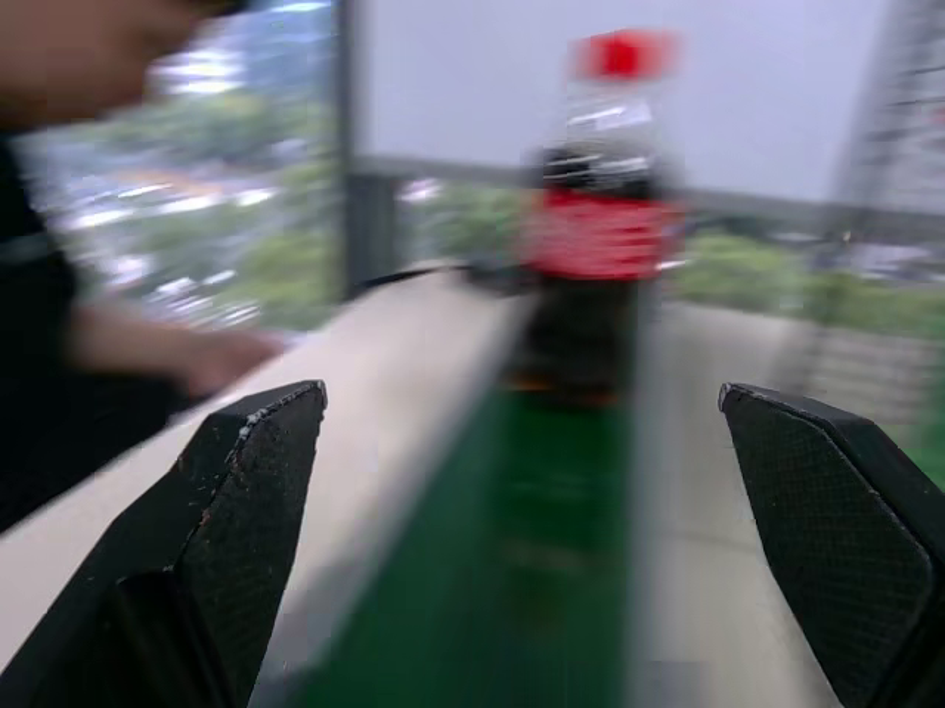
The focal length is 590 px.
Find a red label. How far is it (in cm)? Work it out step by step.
Position in the image: (585, 236)
Opposite edges: (593, 278), (603, 198)
Size in pixels = √((603 − 593)² + (278 − 198)²) = 81 px
True size ≈ 3.3 cm
Distance = focal length × true size / size in pixels = 590 × 3.3 / 81 = 24.0 cm
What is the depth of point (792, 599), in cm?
8.0
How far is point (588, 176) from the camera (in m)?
0.236
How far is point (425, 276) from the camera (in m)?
0.647
